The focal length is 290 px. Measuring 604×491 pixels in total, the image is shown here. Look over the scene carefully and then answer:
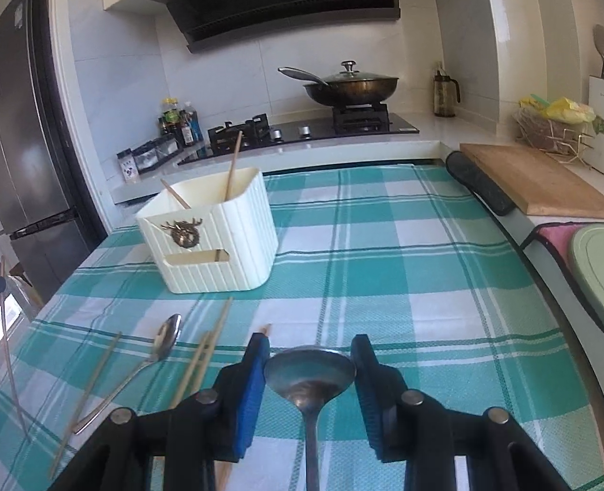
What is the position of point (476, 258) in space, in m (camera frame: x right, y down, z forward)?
(0.235, 0.014, 0.346)

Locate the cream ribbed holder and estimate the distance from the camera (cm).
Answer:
[214, 243], 33.6 cm

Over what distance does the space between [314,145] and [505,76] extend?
0.617 metres

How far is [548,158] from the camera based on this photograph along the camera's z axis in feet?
1.453

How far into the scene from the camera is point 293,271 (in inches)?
15.52

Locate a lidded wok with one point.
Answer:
(347,86)

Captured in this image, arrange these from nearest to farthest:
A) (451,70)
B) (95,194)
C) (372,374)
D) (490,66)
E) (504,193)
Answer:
(372,374) → (504,193) → (490,66) → (95,194) → (451,70)

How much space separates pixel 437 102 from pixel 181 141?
3.593 ft

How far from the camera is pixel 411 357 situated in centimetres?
24.7

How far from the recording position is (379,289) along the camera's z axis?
1.099 feet

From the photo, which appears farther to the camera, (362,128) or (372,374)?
(362,128)

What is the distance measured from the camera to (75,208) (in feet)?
2.719

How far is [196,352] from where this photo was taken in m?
0.289

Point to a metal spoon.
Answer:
(308, 380)

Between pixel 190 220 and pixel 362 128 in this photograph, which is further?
pixel 362 128

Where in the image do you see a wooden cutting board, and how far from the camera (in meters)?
[537, 182], 0.345 meters

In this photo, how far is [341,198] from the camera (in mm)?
566

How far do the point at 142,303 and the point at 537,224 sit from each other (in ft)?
1.829

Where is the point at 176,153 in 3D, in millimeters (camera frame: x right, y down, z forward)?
(-516, -382, 1084)

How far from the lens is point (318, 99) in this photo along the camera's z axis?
88.8 cm

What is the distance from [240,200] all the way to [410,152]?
53.4 cm
